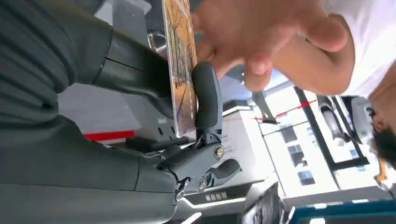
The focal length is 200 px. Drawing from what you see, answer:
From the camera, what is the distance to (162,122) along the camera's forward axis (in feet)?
3.98
